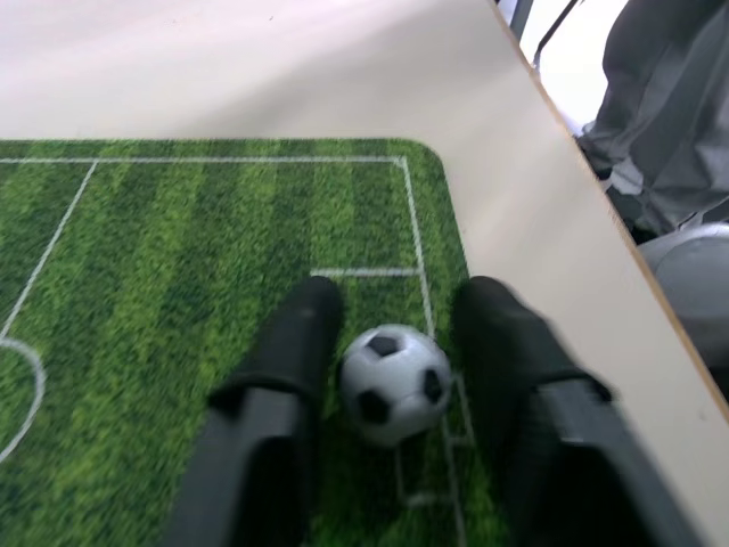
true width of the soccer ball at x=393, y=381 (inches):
0.8
